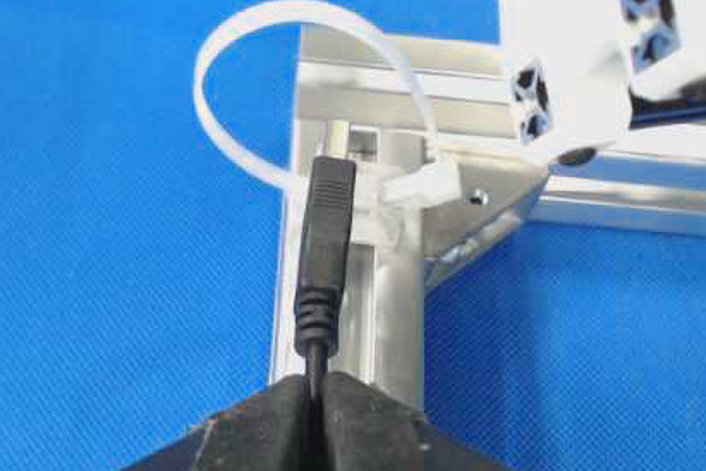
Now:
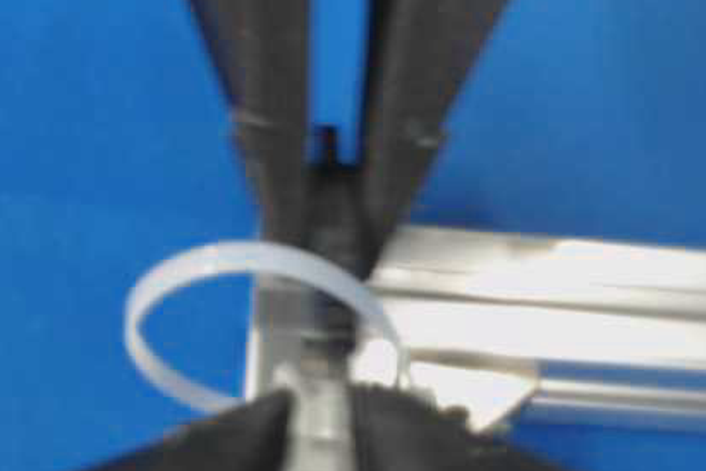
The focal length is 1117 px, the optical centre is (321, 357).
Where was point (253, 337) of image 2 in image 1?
[296, 128]
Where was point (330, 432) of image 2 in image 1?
[361, 203]
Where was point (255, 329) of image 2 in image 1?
[297, 120]
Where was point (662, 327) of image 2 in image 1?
[661, 128]
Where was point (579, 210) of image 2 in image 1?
hidden
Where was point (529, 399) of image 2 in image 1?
[537, 196]
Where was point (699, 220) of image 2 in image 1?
hidden
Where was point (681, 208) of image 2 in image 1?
hidden
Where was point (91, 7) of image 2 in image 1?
out of view
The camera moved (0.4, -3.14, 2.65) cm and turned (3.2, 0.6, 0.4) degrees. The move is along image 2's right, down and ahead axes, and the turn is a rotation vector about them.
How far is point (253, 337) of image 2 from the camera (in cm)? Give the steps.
Match in image 1: (296, 128)
Lens distortion: small
With the camera's turn undone = (296, 128) rotated by (-3.2, -0.6, -0.4) degrees = (283, 192)
Shift in y = 192 - 337 = -145 px
Pixels from centre = 192 - 357 = -165 px
Depth = (focal length * move down - pixels from centre * move ahead) / shift = (1117 * (-3.14) - (-165) * 2.65) / (-145) = (-3507.38 - (-437.25)) / (-145) = -3070.13 / (-145) = 21.2 cm
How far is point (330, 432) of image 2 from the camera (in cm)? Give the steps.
Match in image 1: (361, 203)
Lens distortion: small
With the camera's turn undone = (361, 203) rotated by (-3.2, -0.6, -0.4) degrees = (348, 266)
Shift in y = 266 - 432 = -166 px
Pixels from centre = 266 - 357 = -91 px
Depth = (focal length * move down - pixels from centre * move ahead) / shift = (1117 * (-3.14) - (-91) * 2.65) / (-166) = (-3507.38 - (-241.15)) / (-166) = -3266.23 / (-166) = 19.7 cm
